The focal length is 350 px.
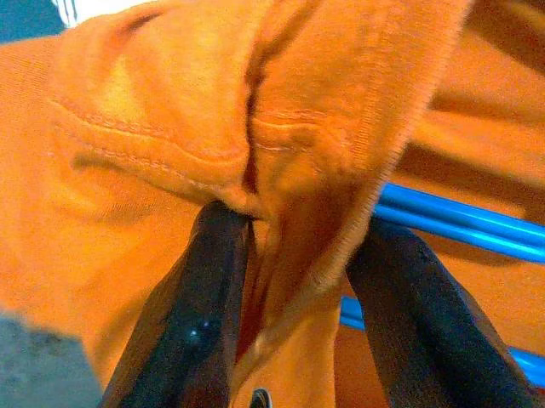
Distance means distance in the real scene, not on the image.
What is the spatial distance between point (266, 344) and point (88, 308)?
0.06 metres

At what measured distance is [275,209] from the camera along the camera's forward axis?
0.263 ft

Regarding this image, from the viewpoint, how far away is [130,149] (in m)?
0.08

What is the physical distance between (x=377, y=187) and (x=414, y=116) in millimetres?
14

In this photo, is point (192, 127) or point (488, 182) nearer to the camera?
point (192, 127)

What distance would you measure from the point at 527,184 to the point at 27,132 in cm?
14.6

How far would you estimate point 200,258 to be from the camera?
6.7cm

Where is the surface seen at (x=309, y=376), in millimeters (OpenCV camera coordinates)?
(11, 54, 107)

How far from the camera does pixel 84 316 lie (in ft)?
0.35

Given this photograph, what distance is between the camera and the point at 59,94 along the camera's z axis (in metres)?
0.08

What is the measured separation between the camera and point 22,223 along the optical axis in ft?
0.35

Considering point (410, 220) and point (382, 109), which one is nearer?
point (382, 109)

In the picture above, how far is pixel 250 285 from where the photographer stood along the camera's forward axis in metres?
0.10

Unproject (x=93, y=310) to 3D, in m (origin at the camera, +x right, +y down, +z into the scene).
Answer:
(-0.056, 0.033, 0.106)

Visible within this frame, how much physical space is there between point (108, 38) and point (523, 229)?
0.11m

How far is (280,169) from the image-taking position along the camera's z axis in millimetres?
76

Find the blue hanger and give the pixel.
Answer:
[460,223]
